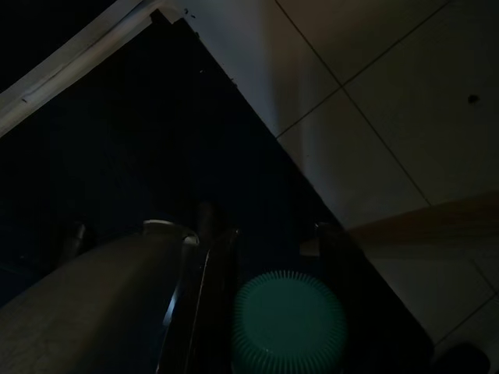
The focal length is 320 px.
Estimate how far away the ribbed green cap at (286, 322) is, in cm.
7.4
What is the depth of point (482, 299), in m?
0.68
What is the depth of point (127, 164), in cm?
62.4
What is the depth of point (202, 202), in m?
0.62
